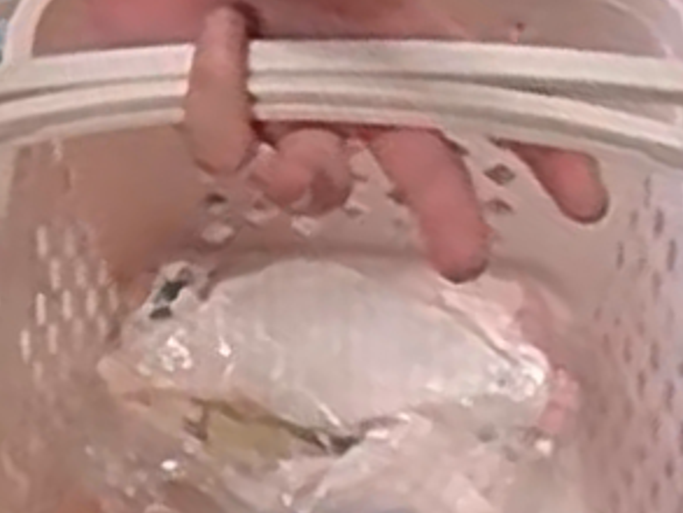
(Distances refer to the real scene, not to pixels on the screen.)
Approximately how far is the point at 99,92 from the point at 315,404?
26.7 cm

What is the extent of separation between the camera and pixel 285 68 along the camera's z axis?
432 mm

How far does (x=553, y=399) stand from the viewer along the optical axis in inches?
29.05

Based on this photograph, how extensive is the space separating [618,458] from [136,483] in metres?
0.21

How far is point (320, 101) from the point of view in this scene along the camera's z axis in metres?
0.43

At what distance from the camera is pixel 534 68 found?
1.408ft

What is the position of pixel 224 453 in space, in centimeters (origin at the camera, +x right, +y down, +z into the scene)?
(-5.1, 8.5, 70.0)

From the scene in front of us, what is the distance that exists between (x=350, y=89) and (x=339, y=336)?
288mm

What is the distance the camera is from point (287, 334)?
70.6 centimetres

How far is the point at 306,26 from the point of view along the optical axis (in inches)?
17.35

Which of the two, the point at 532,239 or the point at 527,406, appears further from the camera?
the point at 532,239

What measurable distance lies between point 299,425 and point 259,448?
0.068ft

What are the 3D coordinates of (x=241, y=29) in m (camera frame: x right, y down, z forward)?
(-0.027, -0.062, 0.432)

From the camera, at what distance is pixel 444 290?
75.9 centimetres

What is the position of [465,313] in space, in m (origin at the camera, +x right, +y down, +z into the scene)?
(0.056, 0.026, 0.738)

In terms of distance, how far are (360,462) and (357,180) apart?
159 mm

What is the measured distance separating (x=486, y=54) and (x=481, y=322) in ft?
1.05

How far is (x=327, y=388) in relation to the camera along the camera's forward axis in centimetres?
68.5

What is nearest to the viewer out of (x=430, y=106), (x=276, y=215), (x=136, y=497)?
(x=430, y=106)

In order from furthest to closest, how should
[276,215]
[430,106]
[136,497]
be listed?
[276,215]
[136,497]
[430,106]

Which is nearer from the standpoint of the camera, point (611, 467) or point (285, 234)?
point (611, 467)

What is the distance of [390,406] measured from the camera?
68.7 cm
